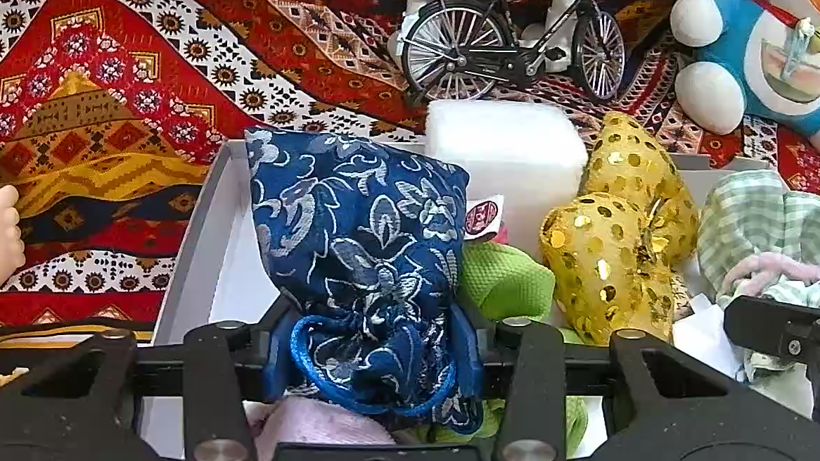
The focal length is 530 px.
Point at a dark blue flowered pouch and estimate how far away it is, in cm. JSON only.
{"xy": [361, 238], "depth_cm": 12.8}
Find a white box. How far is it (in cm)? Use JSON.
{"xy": [199, 252], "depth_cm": 19.8}
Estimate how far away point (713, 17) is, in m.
0.29
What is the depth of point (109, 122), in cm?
26.9
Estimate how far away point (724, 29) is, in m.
0.30
